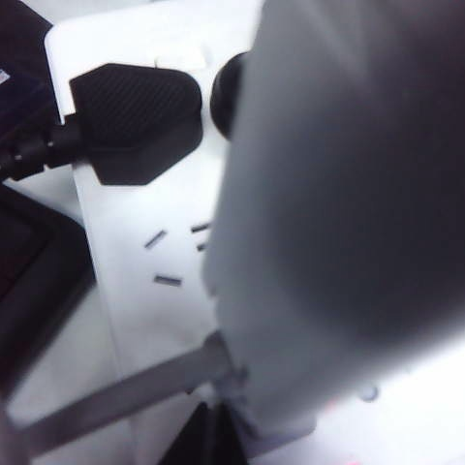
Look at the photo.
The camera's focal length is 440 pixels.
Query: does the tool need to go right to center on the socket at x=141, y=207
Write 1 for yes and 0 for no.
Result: 0
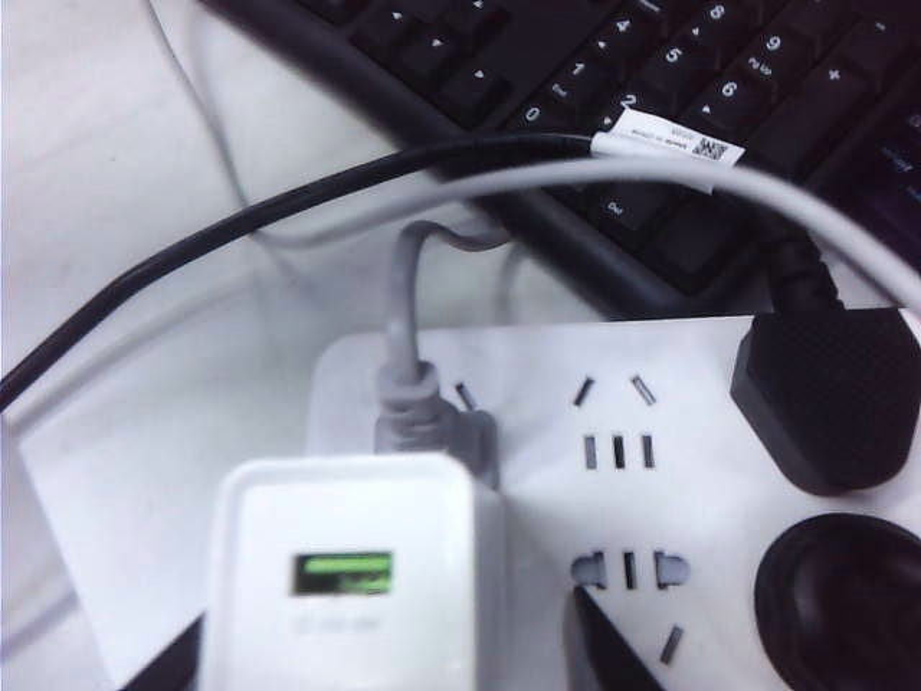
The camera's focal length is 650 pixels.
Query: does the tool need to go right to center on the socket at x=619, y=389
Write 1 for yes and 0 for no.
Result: 1
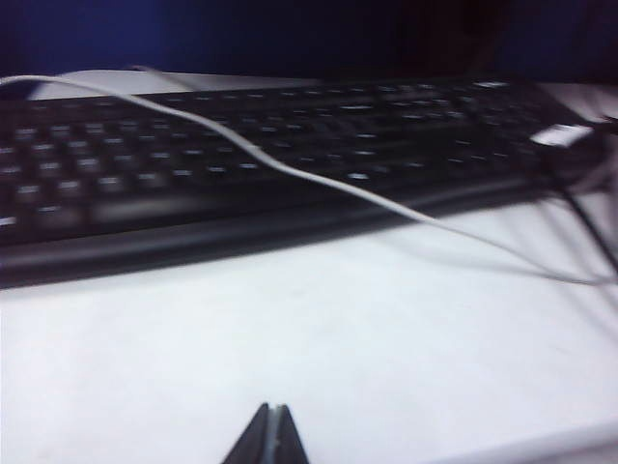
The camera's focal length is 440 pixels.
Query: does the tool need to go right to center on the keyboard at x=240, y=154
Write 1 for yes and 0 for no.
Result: 0
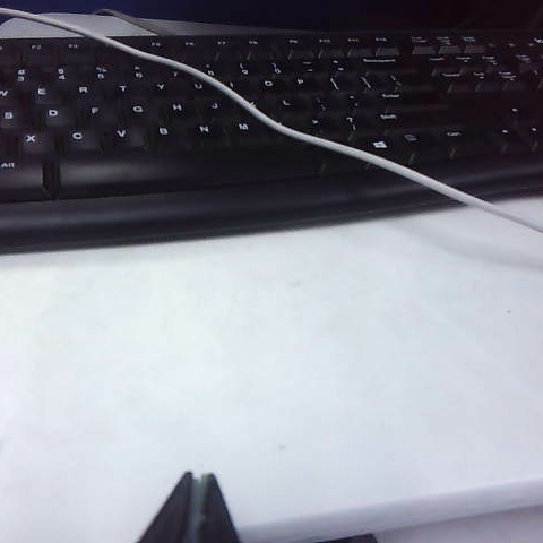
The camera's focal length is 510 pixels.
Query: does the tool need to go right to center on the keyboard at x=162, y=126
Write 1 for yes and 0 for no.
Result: 0
